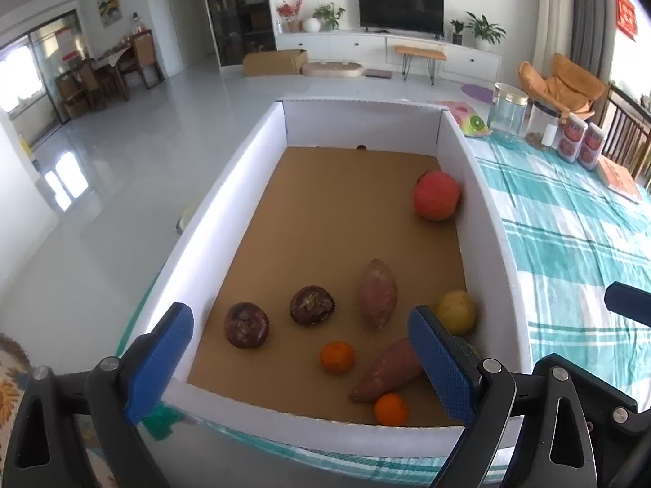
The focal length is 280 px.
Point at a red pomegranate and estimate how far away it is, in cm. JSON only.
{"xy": [437, 192], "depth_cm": 32.1}
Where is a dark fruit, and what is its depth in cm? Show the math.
Position in the image: (245, 323)
Endpoints: (224, 324), (269, 324)
Size in the image = 269 − 224 = 45 px
True size ≈ 4.5 cm
Distance from the camera = focal length × true size ÷ size in the image = 280 × 4.5 ÷ 45 = 28.0 cm
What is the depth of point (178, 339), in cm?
9.0
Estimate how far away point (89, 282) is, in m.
1.105
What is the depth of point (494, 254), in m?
0.215
